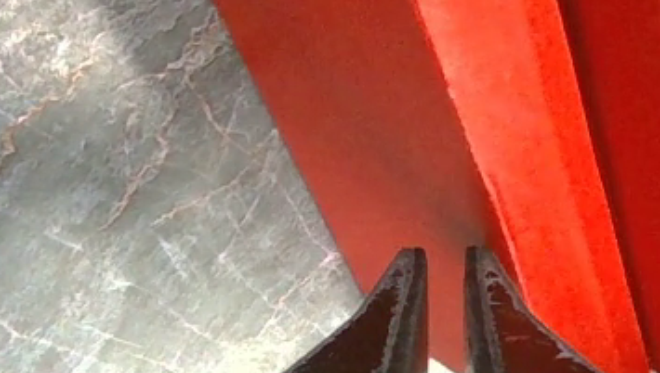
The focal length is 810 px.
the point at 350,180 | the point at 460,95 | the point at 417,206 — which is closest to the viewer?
the point at 460,95

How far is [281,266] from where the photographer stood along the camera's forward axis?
20.8cm

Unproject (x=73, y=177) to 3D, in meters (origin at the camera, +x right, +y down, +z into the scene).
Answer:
(-0.051, -0.002, 0.171)

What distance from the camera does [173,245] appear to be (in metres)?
0.188

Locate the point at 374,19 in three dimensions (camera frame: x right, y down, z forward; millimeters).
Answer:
(7, -26, 123)

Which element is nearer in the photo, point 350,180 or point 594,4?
point 594,4

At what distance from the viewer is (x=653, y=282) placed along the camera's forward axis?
147 mm

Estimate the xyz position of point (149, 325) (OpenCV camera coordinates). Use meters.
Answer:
(-0.040, 0.031, 0.190)

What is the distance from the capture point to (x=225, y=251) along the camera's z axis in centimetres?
19.8

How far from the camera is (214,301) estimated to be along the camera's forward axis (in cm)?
19.9

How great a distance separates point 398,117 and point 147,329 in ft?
0.281

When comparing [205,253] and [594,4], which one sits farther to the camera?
[205,253]

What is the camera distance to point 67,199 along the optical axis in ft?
0.562

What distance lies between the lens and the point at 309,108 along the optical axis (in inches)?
6.72

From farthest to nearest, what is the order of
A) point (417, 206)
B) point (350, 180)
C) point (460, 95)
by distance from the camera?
point (350, 180) > point (417, 206) > point (460, 95)

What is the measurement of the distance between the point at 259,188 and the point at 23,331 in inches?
2.31

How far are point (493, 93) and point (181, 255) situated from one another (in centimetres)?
9.4

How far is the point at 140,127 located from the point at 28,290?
0.128ft

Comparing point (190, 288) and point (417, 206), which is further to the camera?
point (190, 288)

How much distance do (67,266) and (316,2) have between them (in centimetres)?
8.0

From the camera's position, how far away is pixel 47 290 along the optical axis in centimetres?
17.4

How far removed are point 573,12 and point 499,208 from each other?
0.034 m

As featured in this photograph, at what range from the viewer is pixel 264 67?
178mm
